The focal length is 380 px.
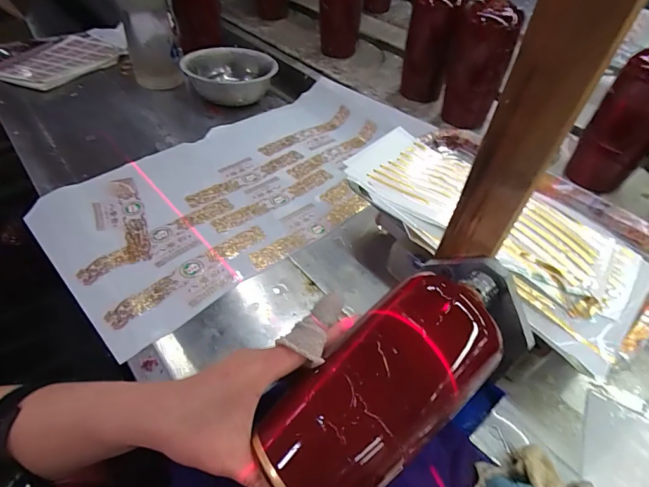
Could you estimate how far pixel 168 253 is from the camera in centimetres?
42.1

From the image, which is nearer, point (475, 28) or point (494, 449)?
point (494, 449)

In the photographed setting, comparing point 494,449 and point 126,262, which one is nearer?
point 494,449

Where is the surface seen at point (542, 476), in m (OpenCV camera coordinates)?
(0.162, 0.172, 0.278)

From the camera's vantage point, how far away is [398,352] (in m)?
0.223

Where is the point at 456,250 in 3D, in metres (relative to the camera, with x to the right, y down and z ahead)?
(0.104, 0.005, 0.298)

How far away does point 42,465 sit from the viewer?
9.73 inches

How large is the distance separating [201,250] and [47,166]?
26.9 cm

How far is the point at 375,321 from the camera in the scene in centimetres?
24.0

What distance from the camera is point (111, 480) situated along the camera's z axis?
0.383 m

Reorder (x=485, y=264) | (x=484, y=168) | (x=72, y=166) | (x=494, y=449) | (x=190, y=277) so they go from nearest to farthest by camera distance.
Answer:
(x=484, y=168) → (x=485, y=264) → (x=494, y=449) → (x=190, y=277) → (x=72, y=166)

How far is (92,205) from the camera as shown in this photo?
0.460 meters

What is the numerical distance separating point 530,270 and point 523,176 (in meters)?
0.163

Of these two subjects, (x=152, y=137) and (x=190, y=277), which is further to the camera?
(x=152, y=137)

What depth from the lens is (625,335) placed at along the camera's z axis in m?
0.307

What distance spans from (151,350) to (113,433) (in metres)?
0.118

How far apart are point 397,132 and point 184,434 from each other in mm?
399

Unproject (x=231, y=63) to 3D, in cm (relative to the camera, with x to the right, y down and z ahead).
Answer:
(-16.6, -32.2, 67.3)

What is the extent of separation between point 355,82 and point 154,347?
21.78 inches

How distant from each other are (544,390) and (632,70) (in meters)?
0.379

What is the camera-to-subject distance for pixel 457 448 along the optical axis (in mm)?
300

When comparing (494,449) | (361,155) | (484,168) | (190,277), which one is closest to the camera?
(484,168)

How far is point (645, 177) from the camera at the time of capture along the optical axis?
51.6cm
